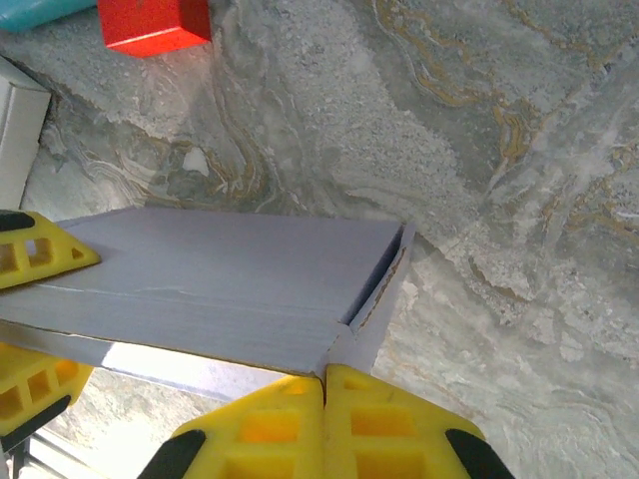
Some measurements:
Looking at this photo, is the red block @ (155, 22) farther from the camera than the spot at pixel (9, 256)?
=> yep
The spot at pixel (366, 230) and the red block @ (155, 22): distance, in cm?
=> 17 cm
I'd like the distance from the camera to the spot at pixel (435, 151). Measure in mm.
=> 217 mm
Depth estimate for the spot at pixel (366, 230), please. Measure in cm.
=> 21 cm
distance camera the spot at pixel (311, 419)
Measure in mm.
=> 67 mm
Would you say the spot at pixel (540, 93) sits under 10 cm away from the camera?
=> nope
